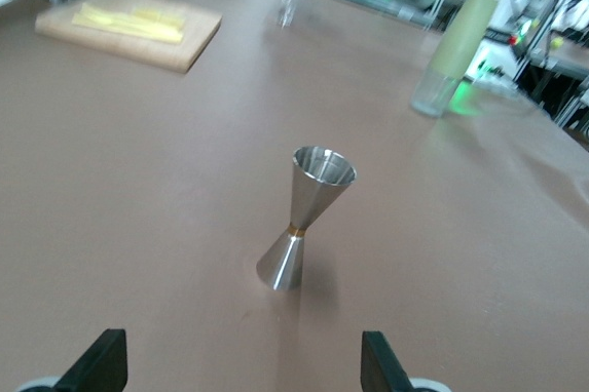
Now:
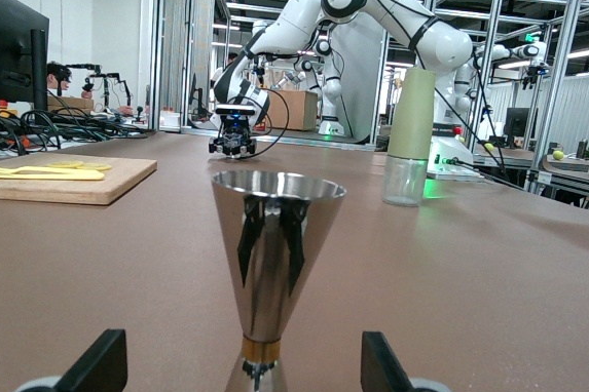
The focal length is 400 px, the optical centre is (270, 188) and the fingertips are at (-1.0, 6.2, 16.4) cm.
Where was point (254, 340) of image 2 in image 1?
[294, 226]
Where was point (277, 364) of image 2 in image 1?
[302, 239]
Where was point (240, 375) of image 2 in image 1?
[283, 239]
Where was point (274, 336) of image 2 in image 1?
[305, 226]
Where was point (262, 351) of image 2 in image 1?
[297, 233]
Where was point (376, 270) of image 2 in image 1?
[378, 176]
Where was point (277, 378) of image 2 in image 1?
[300, 244]
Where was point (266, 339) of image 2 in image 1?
[300, 226]
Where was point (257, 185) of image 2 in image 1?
[312, 166]
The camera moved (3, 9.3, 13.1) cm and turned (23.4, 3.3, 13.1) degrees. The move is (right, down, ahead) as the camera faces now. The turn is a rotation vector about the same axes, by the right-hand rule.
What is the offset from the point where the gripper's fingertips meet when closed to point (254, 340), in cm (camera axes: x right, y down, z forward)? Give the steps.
Same point in image 1: (294, 226)
Lens distortion: small
Corrected for the turn = (294, 226) rotated by (-23.4, -3.3, -13.1) degrees = (302, 401)
Disparity in y = 401 - 340 = 61 px
Pixels from centre = 401 - 188 = 213 px
Depth = (focal length * move down - pixels from centre * move ahead) / disparity = (400 * 9.3 - 213 * 13.1) / 61 = (3720 - 2790.3) / 61 = 929.7 / 61 = 15.2 cm
Right of the camera = (x - centre x) * depth / focal length = (254 - 270) * 15.2 / 400 = -0.6 cm
Down from the camera = (y - centre y) * depth / focal length = (340 - 188) * 15.2 / 400 = 5.8 cm
Offset = (right, down, depth) - fingertips = (-0.6, 5.8, 15.2) - (-1.0, 6.2, 16.4) = (0.4, -0.4, -1.2) cm
Between the fingers? yes
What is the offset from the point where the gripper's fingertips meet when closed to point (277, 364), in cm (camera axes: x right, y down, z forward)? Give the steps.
Same point in image 1: (302, 239)
Lens distortion: small
Corrected for the turn = (302, 239) rotated by (-23.4, -3.3, -13.1) degrees = (315, 415)
Disparity in y = 415 - 364 = 51 px
Pixels from centre = 415 - 188 = 227 px
Depth = (focal length * move down - pixels from centre * move ahead) / disparity = (400 * 9.3 - 227 * 13.1) / 51 = (3720 - 2973.7) / 51 = 746.3 / 51 = 14.6 cm
Right of the camera = (x - centre x) * depth / focal length = (277 - 270) * 14.6 / 400 = 0.3 cm
Down from the camera = (y - centre y) * depth / focal length = (364 - 188) * 14.6 / 400 = 6.4 cm
Offset = (right, down, depth) - fingertips = (0.3, 6.4, 14.6) - (-1.0, 6.2, 16.4) = (1.3, 0.2, -1.8) cm
Between the fingers? yes
